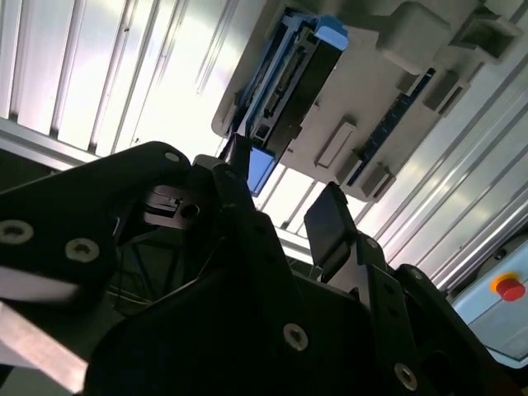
the red button at pixel x=510, y=289, width
Answer:
2.7 cm
Please report the distance between the lens and the red button at pixel x=510, y=289.
Answer:
40.5 cm
